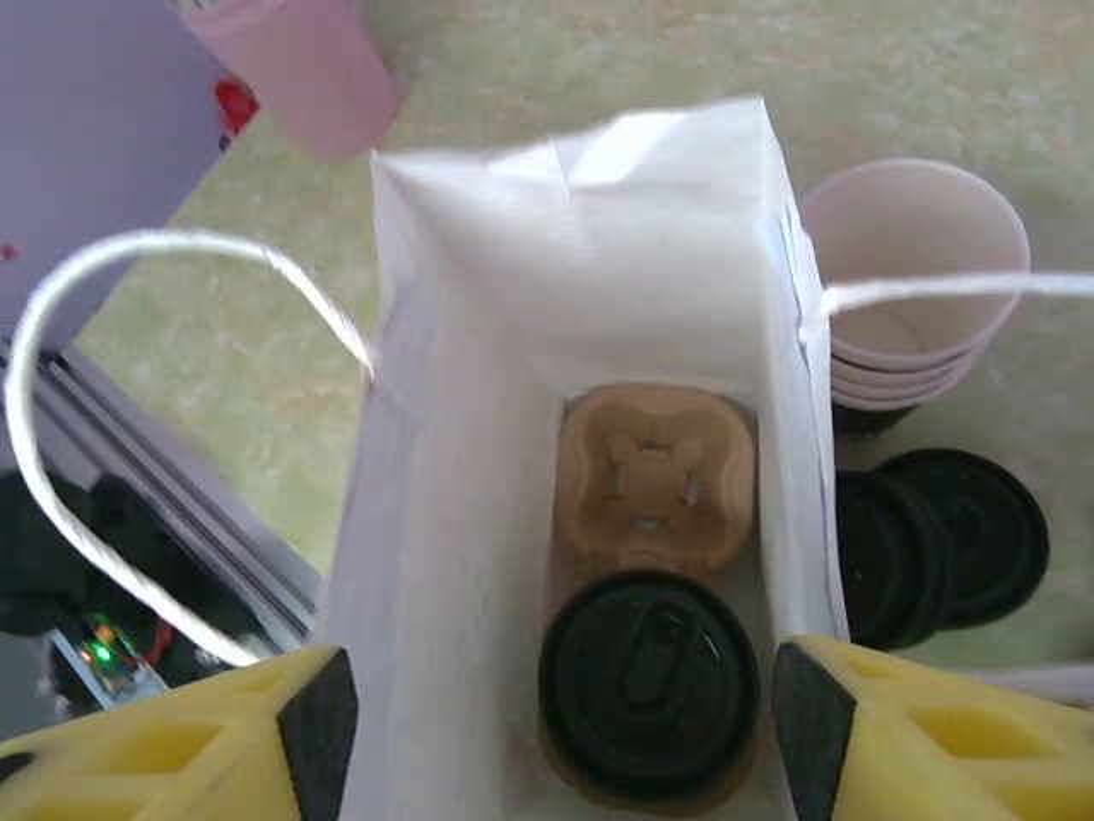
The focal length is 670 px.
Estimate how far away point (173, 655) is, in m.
0.456
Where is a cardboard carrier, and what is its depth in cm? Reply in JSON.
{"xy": [658, 479], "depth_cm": 40.4}
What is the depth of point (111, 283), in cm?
66.7
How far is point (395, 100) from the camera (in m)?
0.583
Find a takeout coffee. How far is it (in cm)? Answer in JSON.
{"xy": [650, 676], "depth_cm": 25.6}
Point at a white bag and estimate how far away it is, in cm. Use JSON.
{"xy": [462, 394], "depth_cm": 25.8}
